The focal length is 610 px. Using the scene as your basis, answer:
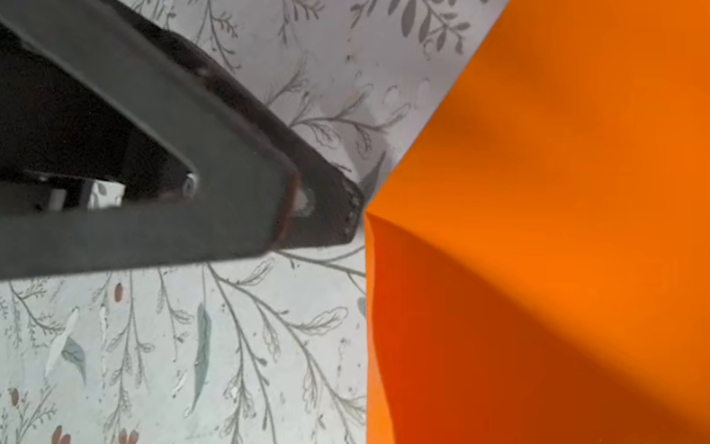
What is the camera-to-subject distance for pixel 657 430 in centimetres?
11.6

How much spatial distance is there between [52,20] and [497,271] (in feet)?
0.34

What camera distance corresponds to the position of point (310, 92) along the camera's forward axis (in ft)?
0.73

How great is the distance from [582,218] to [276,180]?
7.5 centimetres

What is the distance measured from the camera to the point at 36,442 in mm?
262

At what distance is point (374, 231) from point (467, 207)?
0.03 m

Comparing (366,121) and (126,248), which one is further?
(366,121)

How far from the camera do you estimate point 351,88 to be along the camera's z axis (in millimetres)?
208

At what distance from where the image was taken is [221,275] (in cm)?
22.0

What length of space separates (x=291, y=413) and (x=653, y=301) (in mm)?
108

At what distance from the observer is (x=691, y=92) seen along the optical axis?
5.12 inches

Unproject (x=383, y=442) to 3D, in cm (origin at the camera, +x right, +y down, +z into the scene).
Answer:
(0.7, 5.0, 14.5)

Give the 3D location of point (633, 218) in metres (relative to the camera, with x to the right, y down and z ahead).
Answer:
(0.062, -0.001, 0.129)

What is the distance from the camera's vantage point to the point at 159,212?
9.8cm

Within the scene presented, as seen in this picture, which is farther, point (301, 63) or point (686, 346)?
point (301, 63)

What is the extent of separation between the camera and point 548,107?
150mm

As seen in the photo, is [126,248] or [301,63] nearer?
[126,248]

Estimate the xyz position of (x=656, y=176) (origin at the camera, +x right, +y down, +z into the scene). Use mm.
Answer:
(67, -9, 129)

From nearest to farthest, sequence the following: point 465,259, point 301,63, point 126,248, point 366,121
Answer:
point 126,248
point 465,259
point 366,121
point 301,63

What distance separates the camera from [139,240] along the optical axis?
9.8 centimetres

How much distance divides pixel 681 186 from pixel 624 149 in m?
0.01

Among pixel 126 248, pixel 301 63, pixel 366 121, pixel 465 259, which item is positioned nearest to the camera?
pixel 126 248

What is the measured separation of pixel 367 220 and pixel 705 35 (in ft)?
0.31
